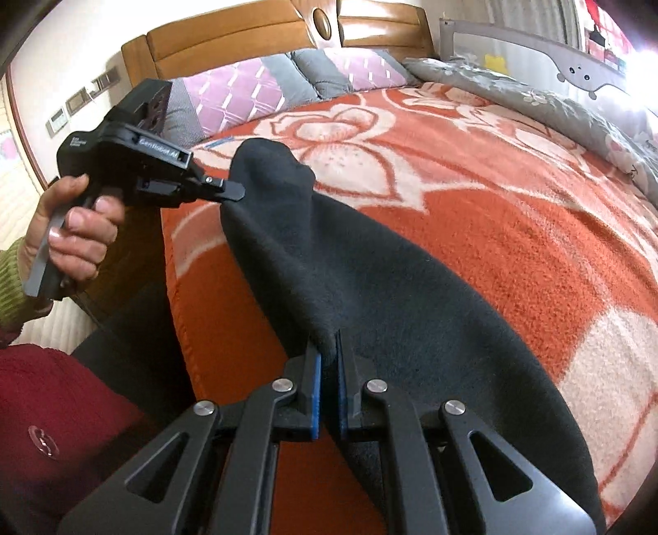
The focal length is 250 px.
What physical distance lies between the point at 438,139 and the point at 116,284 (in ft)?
3.605

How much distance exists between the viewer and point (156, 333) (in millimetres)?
252

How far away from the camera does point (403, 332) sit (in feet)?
0.499

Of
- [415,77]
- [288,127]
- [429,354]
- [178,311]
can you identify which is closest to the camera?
[429,354]

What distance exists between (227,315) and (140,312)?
6.21 inches

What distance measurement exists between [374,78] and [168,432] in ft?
4.221

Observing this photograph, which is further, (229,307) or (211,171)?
(211,171)

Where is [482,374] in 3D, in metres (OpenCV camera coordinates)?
(0.092, 0.060, 0.119)

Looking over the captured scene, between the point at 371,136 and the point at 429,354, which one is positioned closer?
the point at 429,354

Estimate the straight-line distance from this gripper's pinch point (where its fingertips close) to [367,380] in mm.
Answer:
51

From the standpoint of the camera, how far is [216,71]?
67.4cm

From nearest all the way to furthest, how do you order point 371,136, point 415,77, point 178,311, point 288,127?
point 178,311 < point 371,136 < point 288,127 < point 415,77

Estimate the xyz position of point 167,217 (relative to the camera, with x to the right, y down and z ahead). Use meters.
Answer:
(-0.295, -0.100, 0.395)

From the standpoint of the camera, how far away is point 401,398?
0.228ft

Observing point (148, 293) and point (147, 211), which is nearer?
point (148, 293)

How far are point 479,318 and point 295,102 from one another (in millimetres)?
959

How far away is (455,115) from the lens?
0.580 m

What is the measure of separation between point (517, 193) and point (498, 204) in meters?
0.066

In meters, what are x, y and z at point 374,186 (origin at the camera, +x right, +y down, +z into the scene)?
(0.071, -0.125, 0.352)

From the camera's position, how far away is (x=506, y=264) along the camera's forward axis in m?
0.219

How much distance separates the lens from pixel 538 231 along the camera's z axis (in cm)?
24.1

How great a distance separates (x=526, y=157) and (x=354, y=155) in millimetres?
386

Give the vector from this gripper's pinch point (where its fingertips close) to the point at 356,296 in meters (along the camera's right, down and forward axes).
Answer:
(0.021, -0.019, 0.051)

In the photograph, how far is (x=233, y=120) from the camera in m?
0.731

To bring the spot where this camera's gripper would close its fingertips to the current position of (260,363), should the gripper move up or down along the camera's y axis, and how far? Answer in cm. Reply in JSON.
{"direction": "down", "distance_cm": 3.9}

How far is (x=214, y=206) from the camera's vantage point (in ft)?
1.220

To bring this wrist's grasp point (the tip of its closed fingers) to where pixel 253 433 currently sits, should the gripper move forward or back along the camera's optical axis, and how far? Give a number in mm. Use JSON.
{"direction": "back", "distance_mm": 74}
